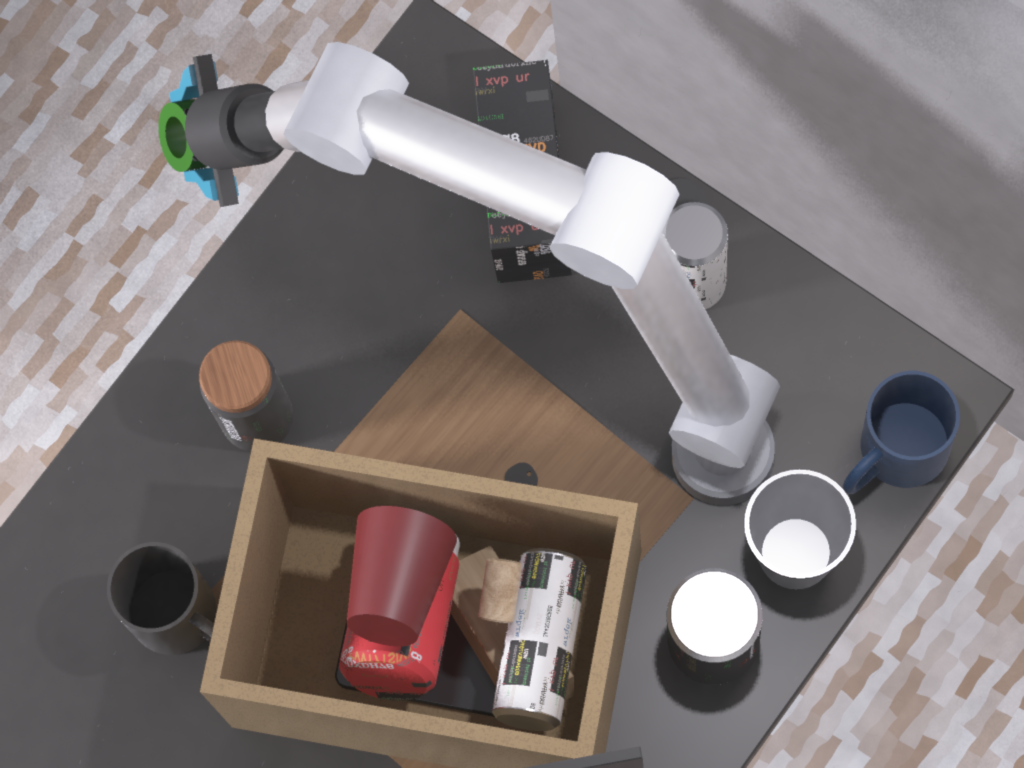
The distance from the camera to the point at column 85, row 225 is 343 centimeters.
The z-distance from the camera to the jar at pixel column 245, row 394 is 242 centimeters.
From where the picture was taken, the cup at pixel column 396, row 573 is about 232 centimeters away.
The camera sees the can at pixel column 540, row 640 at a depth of 236 centimeters.
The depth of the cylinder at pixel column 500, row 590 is 236 centimeters.
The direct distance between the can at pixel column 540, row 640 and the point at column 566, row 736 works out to 14 centimeters.
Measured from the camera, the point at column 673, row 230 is 244 centimeters away.
